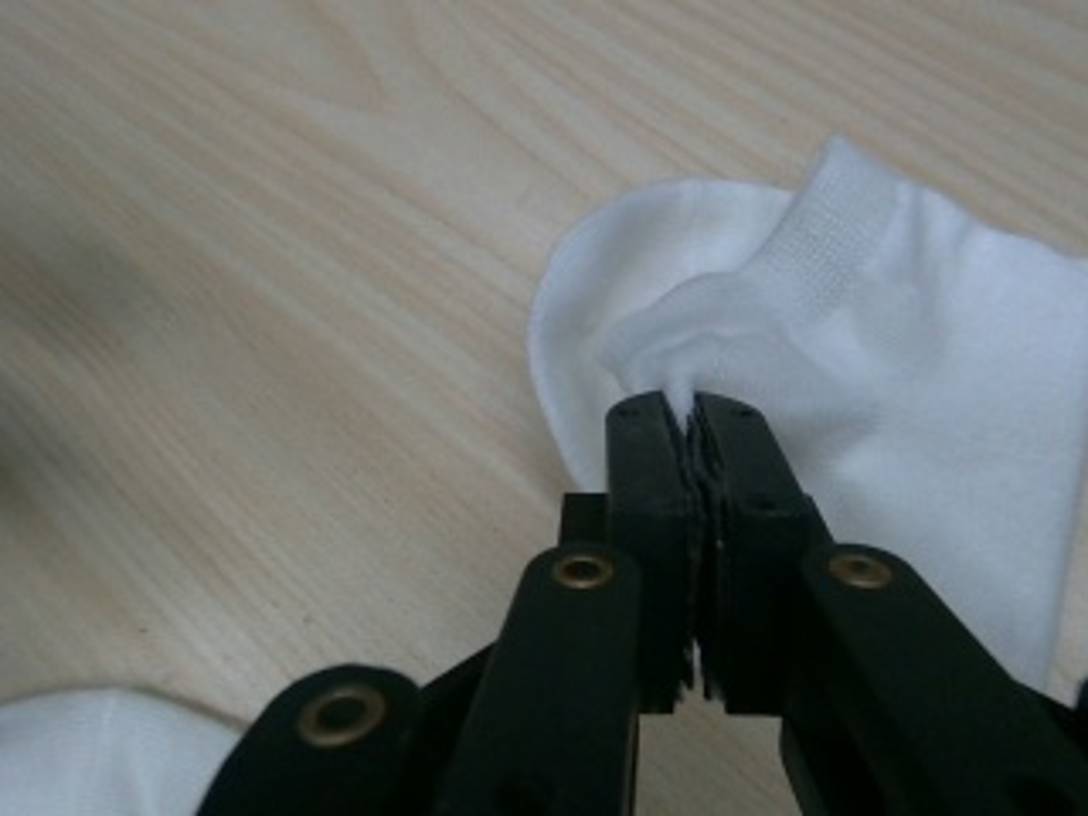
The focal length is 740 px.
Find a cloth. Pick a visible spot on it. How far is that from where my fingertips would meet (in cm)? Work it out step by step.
Where the fingertips would meet: at (672, 450), depth ≈ 11.2 cm
Cloth: at (838, 304), depth ≈ 12.4 cm
Ahead = object depth − fingertip depth = 12.4 − 11.2 = 1.2 cm
Right of the fingertips ≈ 2.9 cm
Down from the fingertips ≈ -2.4 cm
Distance = √(ahead² + right² + down²) = √(1.2² + 2.9² + (-2.4)²) = 4.0 cm
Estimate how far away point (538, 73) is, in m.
0.167
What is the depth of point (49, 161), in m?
0.161
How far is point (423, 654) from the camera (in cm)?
12.4
